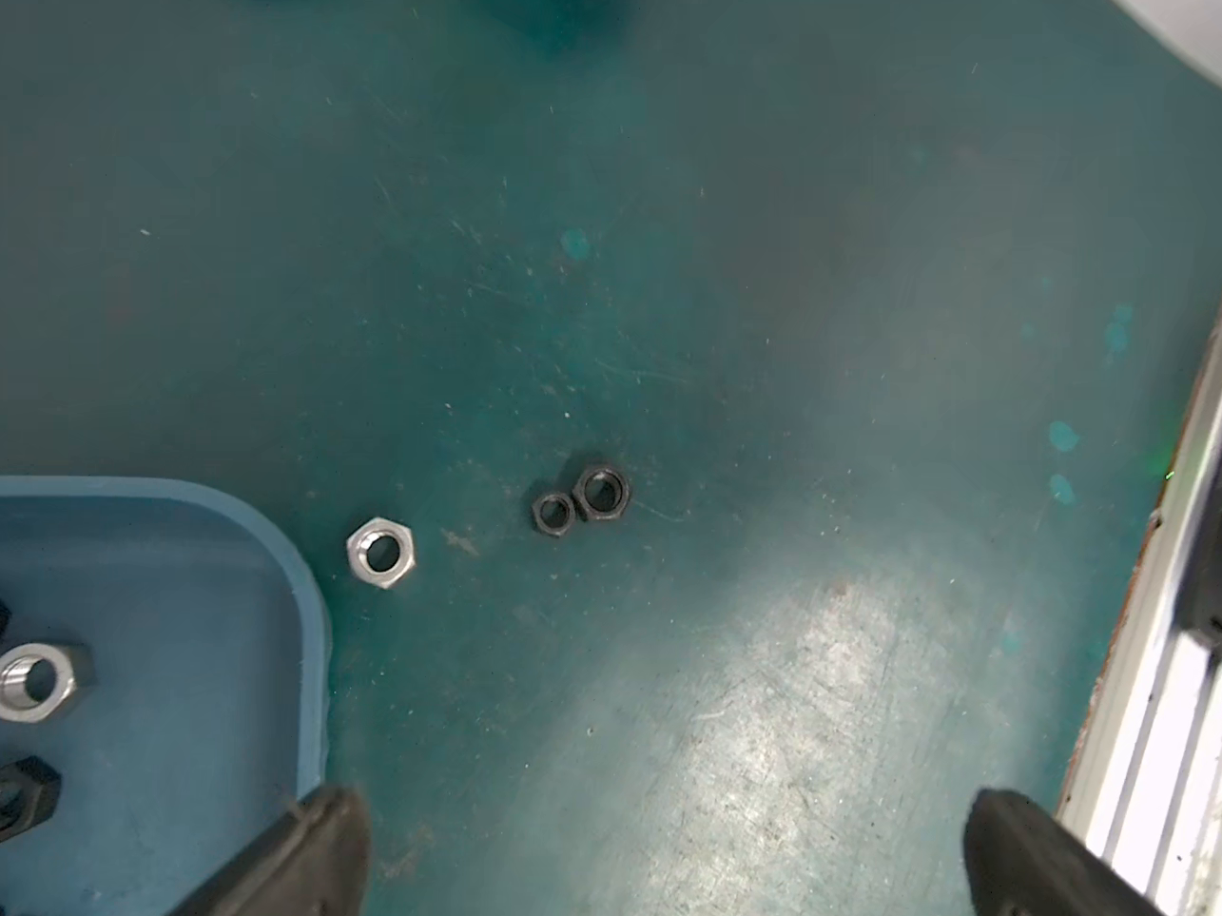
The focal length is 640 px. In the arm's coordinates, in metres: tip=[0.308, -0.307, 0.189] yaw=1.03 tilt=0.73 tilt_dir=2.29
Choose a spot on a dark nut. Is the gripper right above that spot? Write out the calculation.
Dark nut: at (8, 802)
Spot straight below the gripper: (557, 694)
Gap right in the picture ≈ -0.176 m
Gap up in the picture ≈ -0.025 m
Picture right, in the arm's axes = (cos(yaw), sin(yaw)) = (cos(1.03), sin(1.03)) = (0.515, 0.857)
Picture up, in the arm's axes = (-sin(yaw), cos(yaw)) = (-0.857, 0.515)
Move = gap right × picture right + gap up × picture up = -0.176 × (0.515, 0.857) + (-0.025) × (-0.857, 0.515) = (-0.069, -0.164) m
New position = tip + move = (0.308, -0.307) + (-0.069, -0.164) = (0.239, -0.471) m
Length of the move = √((-0.069)² + (-0.164)²) = 0.178 m
Lined up (within 0.02 m)? 0.178 ≥ 0.02, so no
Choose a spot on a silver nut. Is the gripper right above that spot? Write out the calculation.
Silver nut: at (40, 675)
Spot straight below the gripper: (557, 694)
Gap right in the picture ≈ -0.174 m
Gap up in the picture ≈ 0.011 m
Picture right, in the arm's axes = (cos(yaw), sin(yaw)) = (cos(1.03), sin(1.03)) = (0.515, 0.857)
Picture up, in the arm's axes = (-sin(yaw), cos(yaw)) = (-0.857, 0.515)
Move = gap right × picture right + gap up × picture up = -0.174 × (0.515, 0.857) + 0.011 × (-0.857, 0.515) = (-0.099, -0.143) m
New position = tip + move = (0.308, -0.307) + (-0.099, -0.143) = (0.209, -0.450) m
Length of the move = √((-0.099)² + (-0.143)²) = 0.174 m
Lined up (within 0.02 m)? 0.174 ≥ 0.02, so no
